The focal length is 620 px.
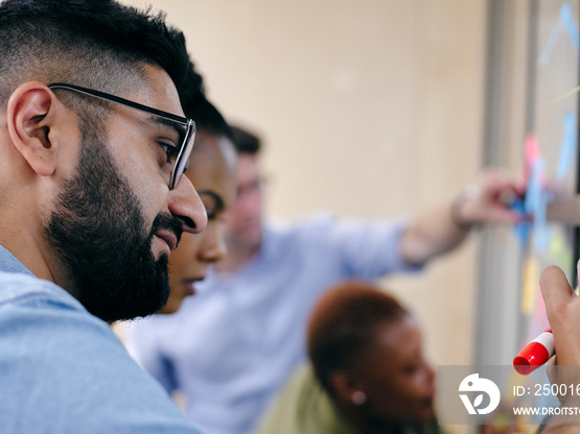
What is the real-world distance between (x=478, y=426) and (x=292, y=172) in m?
1.23

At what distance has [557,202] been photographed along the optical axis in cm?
101

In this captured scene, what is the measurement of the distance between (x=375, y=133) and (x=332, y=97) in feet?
0.66

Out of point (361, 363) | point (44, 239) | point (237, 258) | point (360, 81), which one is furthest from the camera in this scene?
point (360, 81)

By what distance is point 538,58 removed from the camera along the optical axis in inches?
52.0

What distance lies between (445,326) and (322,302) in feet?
3.41

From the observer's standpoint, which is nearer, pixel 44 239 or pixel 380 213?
pixel 44 239

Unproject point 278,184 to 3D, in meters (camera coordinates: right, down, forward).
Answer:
(-0.04, -0.12, 2.30)

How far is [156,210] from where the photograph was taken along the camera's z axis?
66 centimetres

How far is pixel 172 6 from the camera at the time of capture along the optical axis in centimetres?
226

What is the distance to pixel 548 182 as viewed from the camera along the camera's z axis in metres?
1.13

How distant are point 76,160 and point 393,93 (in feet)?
5.79

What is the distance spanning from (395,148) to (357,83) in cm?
27

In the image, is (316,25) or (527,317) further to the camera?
(316,25)

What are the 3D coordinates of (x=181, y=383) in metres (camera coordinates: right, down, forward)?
(-0.30, 0.47, 1.73)

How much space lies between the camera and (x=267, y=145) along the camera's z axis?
7.48 feet

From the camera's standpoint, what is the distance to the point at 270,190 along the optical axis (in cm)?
231

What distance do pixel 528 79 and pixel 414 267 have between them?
0.57 m

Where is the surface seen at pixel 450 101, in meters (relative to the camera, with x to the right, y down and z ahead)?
(0.56, -0.40, 2.17)

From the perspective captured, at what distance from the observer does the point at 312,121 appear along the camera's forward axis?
2.27 m

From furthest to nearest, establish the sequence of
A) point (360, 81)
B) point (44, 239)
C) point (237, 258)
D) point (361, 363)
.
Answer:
point (360, 81) → point (237, 258) → point (361, 363) → point (44, 239)

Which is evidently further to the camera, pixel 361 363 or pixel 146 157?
pixel 361 363

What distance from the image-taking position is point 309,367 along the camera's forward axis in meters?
1.34
